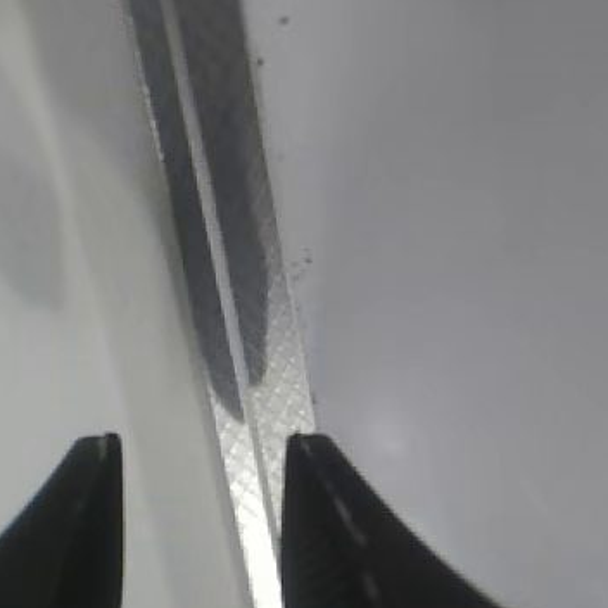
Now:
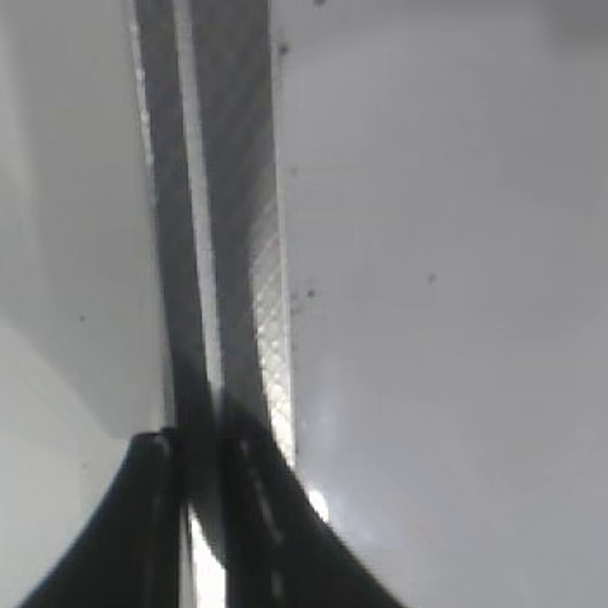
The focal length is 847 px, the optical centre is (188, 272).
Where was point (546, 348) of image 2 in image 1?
[531, 306]
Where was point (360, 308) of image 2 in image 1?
[366, 280]
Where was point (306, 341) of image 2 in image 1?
[323, 312]
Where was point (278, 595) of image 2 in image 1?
on the gripper
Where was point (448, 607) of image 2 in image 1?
[473, 551]
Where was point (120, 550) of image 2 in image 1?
on the gripper
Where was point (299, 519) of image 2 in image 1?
on the gripper
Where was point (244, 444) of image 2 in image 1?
on the gripper
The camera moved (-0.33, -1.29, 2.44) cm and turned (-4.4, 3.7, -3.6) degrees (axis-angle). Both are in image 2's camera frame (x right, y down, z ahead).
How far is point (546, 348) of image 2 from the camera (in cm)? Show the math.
Match in image 1: (531, 306)
Lens distortion: small
Corrected for the turn = (531, 306) rotated by (4.4, -3.7, 3.6) degrees = (468, 260)
Shift in y = 260 - 348 = -88 px
Pixels from centre = 260 - 272 = -12 px
Depth = (focal length * move down - pixels from centre * move ahead) / shift = (847 * (-1.29) - (-12) * 2.44) / (-88) = (-1092.63 - (-29.28)) / (-88) = -1063.35 / (-88) = 12.1 cm
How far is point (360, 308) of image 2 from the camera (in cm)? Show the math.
Match in image 1: (366, 280)
Lens distortion: small
Corrected for the turn = (366, 280) rotated by (4.4, -3.7, 3.6) degrees = (311, 225)
Shift in y = 225 - 308 = -83 px
Pixels from centre = 225 - 272 = -47 px
Depth = (focal length * move down - pixels from centre * move ahead) / shift = (847 * (-1.29) - (-47) * 2.44) / (-83) = (-1092.63 - (-114.68)) / (-83) = -977.95 / (-83) = 11.8 cm
